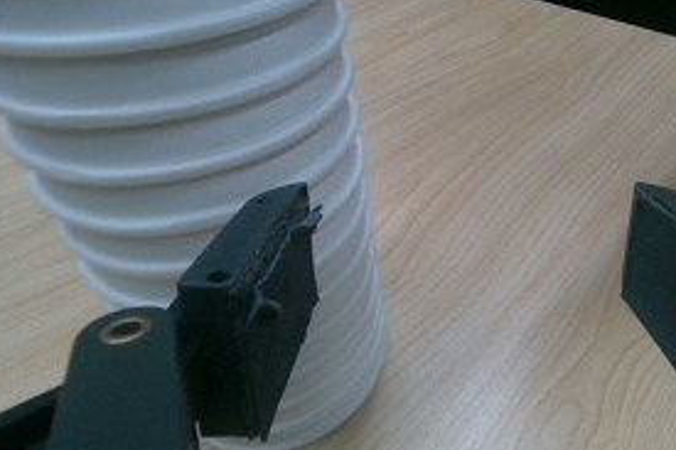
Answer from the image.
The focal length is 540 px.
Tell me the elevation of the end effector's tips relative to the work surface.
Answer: The tips are 116 mm up.
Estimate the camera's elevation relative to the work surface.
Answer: It's 195 mm up.
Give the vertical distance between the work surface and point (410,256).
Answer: It's 0 mm up.
